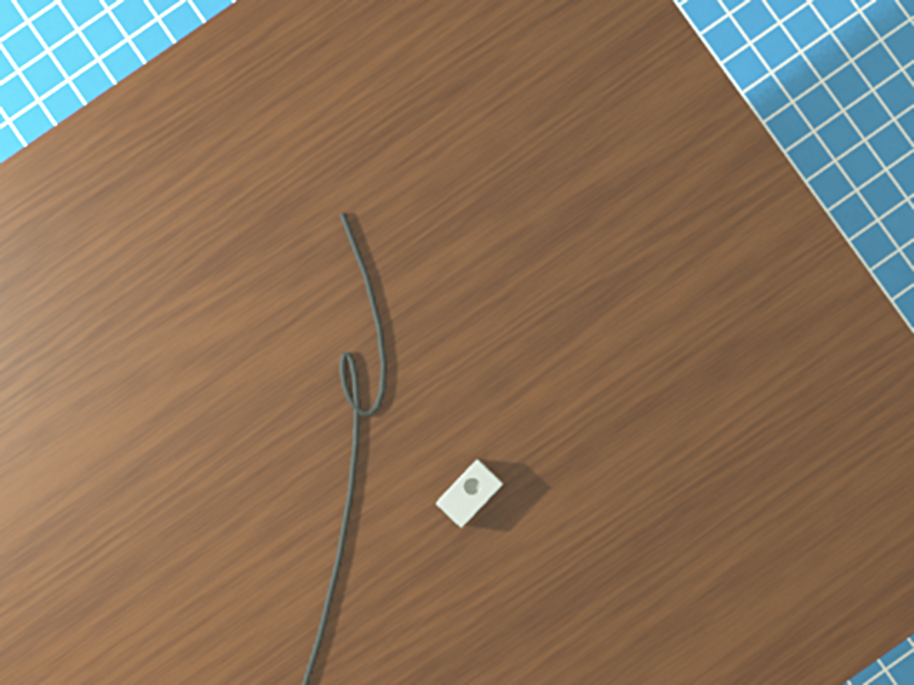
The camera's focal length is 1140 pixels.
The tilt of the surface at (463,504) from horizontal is 0°.
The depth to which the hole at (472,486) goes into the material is 0.7 centimetres.
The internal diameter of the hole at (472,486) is 1.7 centimetres.
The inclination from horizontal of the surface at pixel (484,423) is 0°.
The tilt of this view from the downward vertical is 2°.
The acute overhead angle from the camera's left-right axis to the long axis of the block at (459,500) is 46°.
